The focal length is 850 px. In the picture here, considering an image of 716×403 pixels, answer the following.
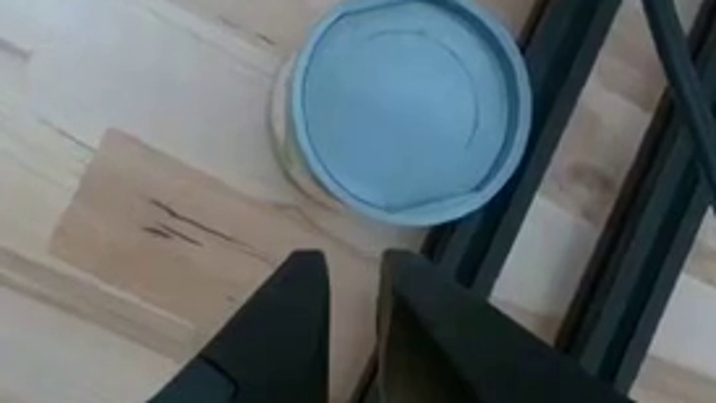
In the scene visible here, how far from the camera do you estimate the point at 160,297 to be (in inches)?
10.22

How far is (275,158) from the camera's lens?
268 millimetres

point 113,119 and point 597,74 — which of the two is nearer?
point 113,119

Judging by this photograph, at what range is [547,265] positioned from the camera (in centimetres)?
28.8

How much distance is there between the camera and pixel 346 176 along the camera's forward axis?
0.223 metres

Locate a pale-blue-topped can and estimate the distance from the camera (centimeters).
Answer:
(406, 108), 22.7 centimeters

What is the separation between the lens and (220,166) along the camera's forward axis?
0.264 metres

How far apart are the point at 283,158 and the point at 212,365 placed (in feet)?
0.646

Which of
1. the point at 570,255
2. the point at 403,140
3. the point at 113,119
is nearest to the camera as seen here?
the point at 403,140

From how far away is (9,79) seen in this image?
24.9 centimetres

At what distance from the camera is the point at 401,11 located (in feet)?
0.730

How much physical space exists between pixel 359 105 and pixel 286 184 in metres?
0.054

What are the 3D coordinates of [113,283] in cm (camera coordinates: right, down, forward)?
(-7.6, 2.5, 25.7)

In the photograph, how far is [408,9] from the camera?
22.3 cm

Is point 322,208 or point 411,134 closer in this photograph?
point 411,134

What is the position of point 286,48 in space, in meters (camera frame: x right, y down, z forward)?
(-0.024, -0.049, 0.269)

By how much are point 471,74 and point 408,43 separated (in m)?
0.019
